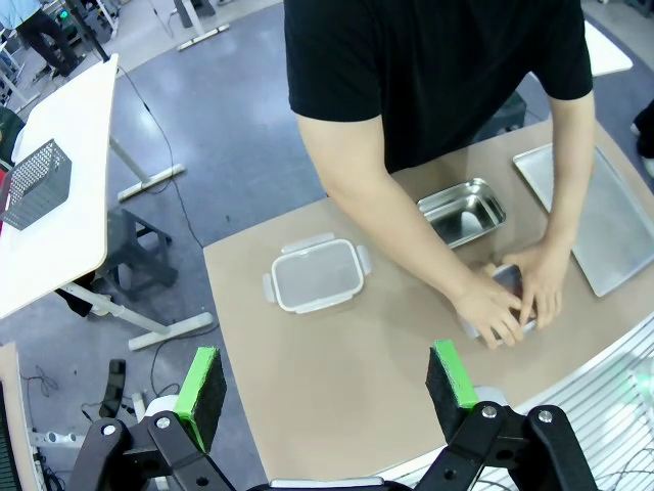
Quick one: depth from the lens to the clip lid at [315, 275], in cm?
about 80 cm
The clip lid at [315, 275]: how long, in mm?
about 235 mm
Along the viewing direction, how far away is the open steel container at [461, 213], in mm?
about 814 mm
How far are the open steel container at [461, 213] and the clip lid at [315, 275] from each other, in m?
about 0.36 m
